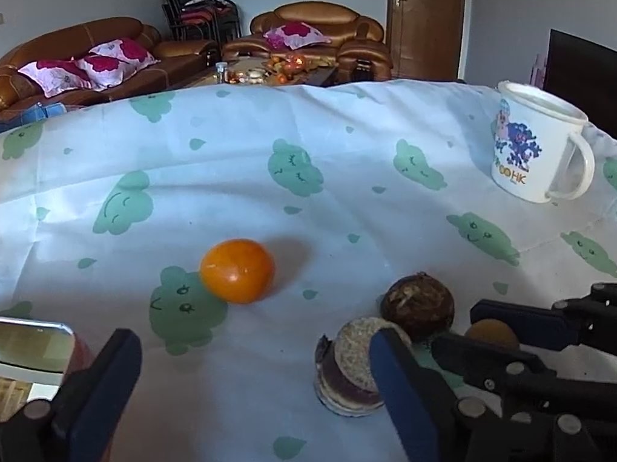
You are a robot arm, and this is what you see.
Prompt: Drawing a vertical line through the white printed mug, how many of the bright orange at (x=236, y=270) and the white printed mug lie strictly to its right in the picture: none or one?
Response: none

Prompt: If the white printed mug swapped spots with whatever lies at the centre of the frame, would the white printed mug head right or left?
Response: left

